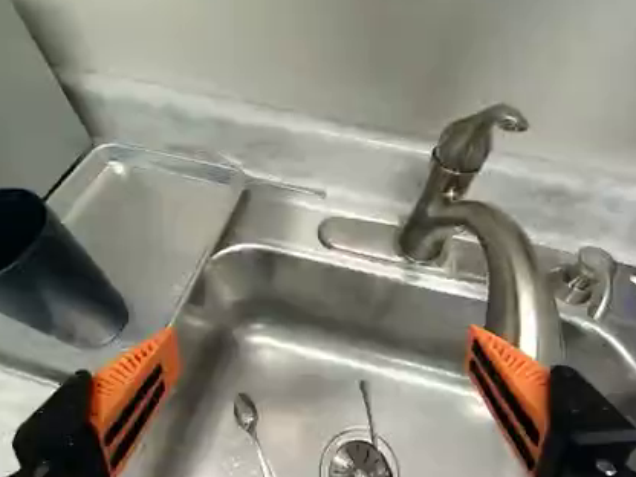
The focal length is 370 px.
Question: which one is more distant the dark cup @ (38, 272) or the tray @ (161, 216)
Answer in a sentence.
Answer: The tray is more distant.

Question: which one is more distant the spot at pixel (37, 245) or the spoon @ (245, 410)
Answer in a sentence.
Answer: The spoon @ (245, 410) is more distant.

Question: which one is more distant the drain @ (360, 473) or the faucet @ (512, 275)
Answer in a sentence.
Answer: The drain is more distant.

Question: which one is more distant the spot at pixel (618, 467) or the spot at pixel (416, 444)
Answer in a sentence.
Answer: The spot at pixel (416, 444) is more distant.

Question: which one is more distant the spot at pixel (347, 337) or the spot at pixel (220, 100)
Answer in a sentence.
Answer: The spot at pixel (347, 337) is more distant.

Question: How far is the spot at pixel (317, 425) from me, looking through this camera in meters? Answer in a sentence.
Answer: It's 0.545 m away.

